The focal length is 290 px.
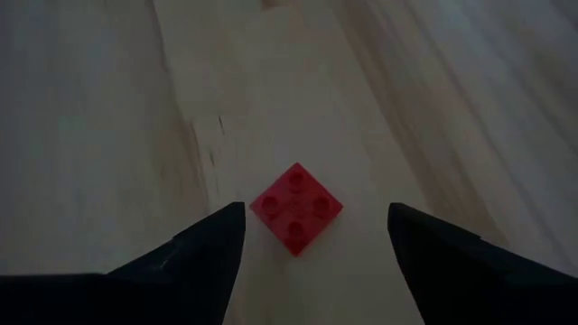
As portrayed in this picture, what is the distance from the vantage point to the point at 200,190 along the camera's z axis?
15.9 centimetres

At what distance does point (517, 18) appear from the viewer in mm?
194

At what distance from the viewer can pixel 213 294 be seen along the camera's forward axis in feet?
0.246

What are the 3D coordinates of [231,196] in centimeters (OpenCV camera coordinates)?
(-3.3, 1.8, 15.8)

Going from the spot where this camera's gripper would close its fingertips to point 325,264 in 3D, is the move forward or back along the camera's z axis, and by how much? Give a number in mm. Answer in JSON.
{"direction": "forward", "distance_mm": 36}

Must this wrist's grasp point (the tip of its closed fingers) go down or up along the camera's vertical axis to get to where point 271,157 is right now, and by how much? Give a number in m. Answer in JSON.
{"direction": "up", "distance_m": 0.022}

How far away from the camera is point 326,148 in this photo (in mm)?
166

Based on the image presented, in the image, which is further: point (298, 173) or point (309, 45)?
point (309, 45)

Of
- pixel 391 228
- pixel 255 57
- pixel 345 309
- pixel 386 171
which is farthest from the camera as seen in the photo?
pixel 255 57

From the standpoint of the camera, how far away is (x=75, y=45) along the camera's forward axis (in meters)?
0.193

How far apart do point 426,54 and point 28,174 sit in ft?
0.814

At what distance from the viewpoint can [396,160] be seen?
16.3 centimetres

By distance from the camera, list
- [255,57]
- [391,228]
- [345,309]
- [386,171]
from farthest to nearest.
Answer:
[255,57] → [386,171] → [345,309] → [391,228]

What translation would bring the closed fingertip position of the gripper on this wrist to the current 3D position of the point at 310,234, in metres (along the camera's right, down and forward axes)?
(-0.003, 0.013, 0.022)

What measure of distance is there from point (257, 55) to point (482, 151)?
0.146 m

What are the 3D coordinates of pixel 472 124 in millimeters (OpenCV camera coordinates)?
(105, -23, 169)

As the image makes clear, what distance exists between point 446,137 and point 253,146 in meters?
0.110

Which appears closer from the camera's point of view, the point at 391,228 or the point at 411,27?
the point at 391,228

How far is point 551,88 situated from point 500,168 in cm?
6.6

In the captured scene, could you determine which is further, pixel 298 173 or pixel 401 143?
pixel 401 143

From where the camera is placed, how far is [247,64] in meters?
0.185

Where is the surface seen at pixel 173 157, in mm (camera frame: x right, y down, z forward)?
(-67, -4, 166)

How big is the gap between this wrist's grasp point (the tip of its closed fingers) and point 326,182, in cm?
5.1

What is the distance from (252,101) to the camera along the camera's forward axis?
0.176 m

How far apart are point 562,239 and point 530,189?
28mm

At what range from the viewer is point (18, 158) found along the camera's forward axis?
168 millimetres

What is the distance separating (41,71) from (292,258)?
0.650 feet
